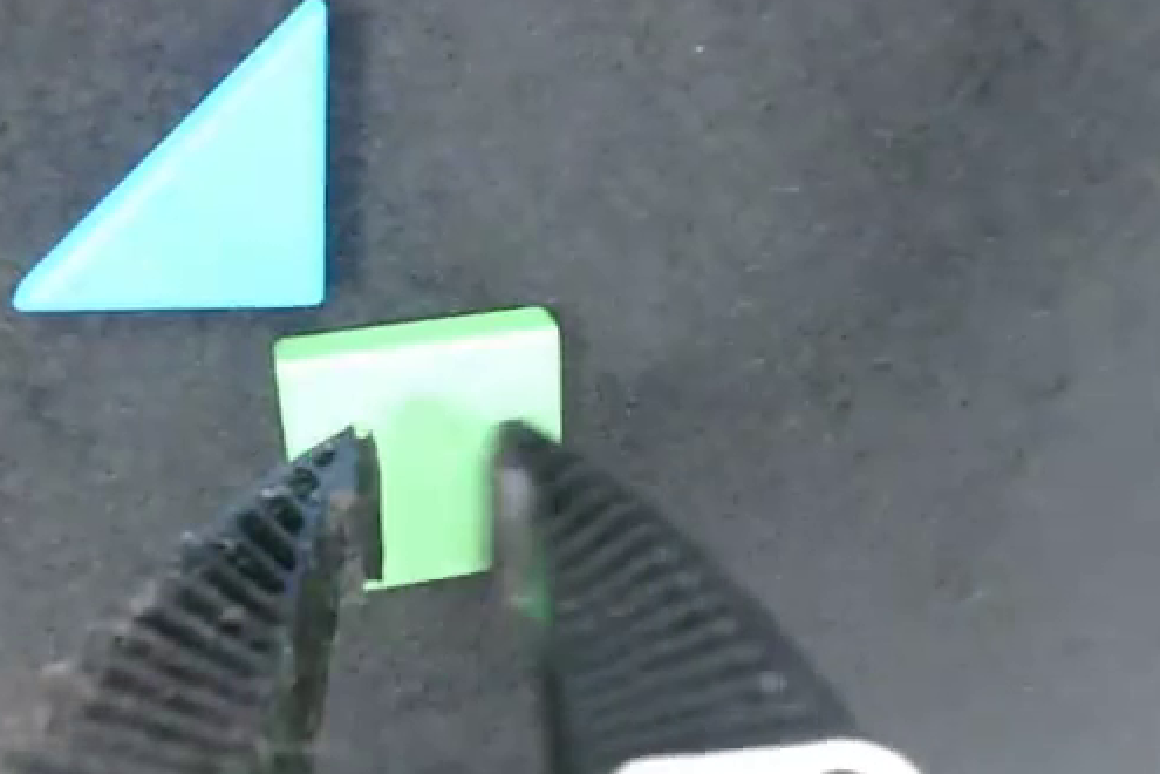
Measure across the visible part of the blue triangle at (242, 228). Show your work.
Physical span ≈ 2.6 cm
Edge pixels: (159, 144), (317, 304)
Apparent span = √((317 − 159)² + (304 − 144)²) = 225 px
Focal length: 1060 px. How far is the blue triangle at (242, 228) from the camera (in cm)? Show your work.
Depth = focal length × physical span ÷ apparent span = 1060 × 2.6 ÷ 225 = 12.2 cm
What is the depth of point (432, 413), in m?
0.13
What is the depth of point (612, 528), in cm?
10.8
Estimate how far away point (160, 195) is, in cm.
11.9
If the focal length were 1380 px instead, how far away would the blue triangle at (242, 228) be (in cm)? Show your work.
Depth = focal length × physical span ÷ apparent span = 1380 × 2.6 ÷ 225 = 15.9 cm
